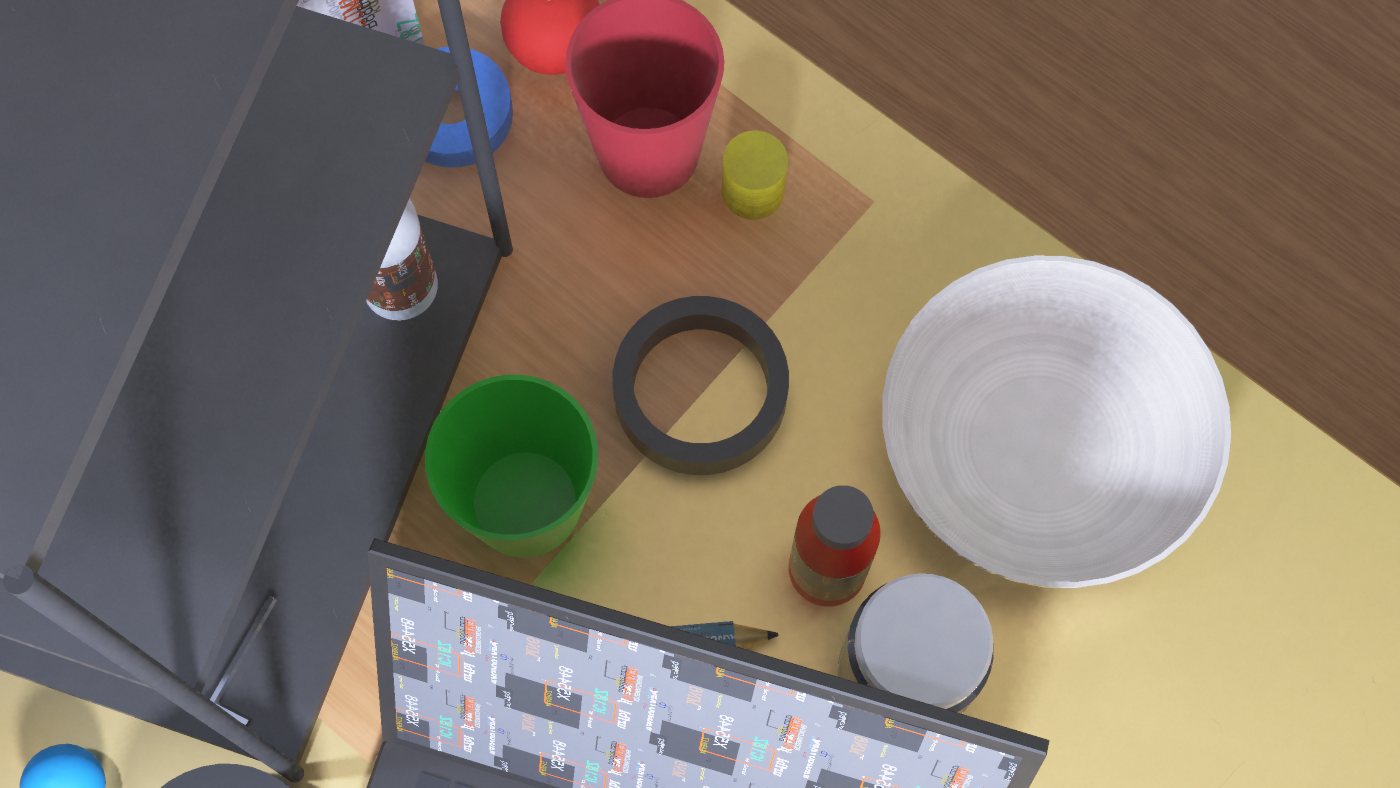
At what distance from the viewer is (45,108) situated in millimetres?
657

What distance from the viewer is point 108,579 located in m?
0.831

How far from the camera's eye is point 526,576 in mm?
1071

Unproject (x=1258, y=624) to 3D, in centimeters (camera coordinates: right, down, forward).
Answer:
(30.6, 12.6, 106.5)

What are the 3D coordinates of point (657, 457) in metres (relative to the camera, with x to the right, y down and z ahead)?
(-0.024, 0.035, 1.079)

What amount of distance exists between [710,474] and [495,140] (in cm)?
23.7

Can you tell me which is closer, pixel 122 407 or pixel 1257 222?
pixel 122 407

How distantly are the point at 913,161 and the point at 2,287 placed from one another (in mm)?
635

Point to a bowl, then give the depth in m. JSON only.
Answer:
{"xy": [1056, 421], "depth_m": 1.098}

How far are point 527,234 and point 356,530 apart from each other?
0.663 ft

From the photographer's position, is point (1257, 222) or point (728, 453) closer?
point (728, 453)

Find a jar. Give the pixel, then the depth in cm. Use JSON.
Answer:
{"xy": [920, 642], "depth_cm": 96.4}

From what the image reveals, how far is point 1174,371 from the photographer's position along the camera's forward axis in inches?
42.61

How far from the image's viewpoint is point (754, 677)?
867 mm

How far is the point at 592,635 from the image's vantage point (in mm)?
877

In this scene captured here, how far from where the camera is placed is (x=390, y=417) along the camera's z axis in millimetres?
1087

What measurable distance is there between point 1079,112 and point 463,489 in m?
1.320

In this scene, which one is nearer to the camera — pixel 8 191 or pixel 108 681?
pixel 8 191

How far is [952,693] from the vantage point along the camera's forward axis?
0.956 metres
